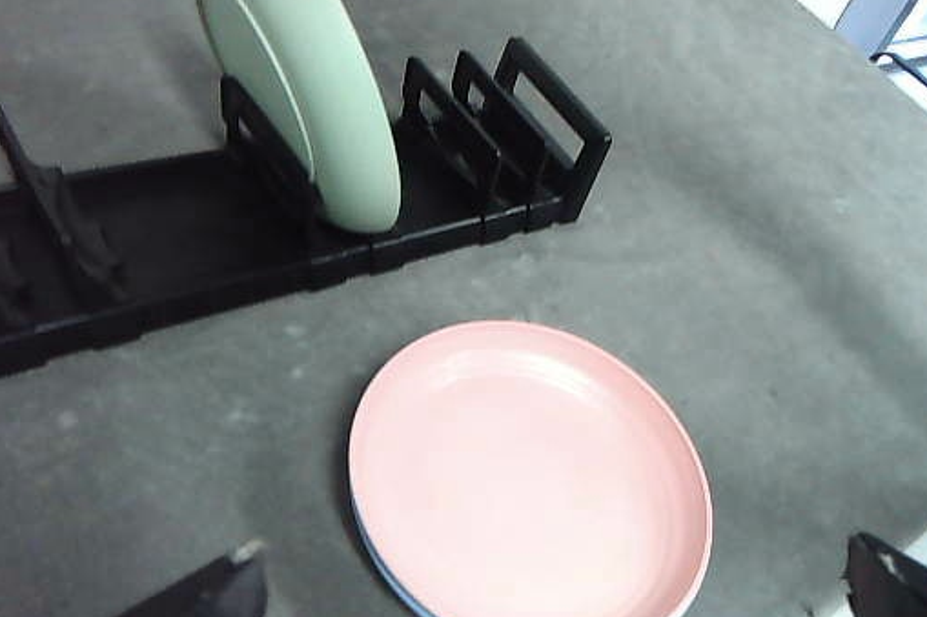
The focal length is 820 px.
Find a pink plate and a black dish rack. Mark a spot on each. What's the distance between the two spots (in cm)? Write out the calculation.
Pink plate: pixel (527, 483), depth ≈ 46.4 cm
Black dish rack: pixel (142, 255), depth ≈ 47.8 cm
Difference across the image ≈ 25.6 cm
Depth difference = 47.8 - 46.4 = 1.4 cm
Straight-line distance = sqrt(difference across the image^2 + depth difference^2) = sqrt(25.6^2 + 1.4^2) = 25.6 cm
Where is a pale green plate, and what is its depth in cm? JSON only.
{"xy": [315, 90], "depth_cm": 38.4}
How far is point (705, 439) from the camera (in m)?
0.539
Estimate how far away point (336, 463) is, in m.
0.443
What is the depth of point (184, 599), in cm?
10.3
